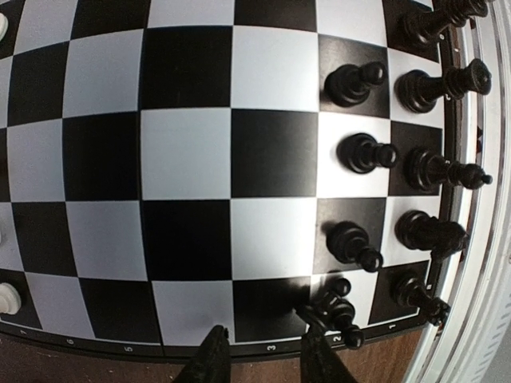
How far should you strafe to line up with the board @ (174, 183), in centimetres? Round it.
3 centimetres to the left
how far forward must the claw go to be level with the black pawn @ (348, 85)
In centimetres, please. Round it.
roughly 3 centimetres
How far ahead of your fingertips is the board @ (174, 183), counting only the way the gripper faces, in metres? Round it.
roughly 0.02 metres
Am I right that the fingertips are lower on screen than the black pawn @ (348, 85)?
yes
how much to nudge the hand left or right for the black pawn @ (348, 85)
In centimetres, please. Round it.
3 centimetres to the right
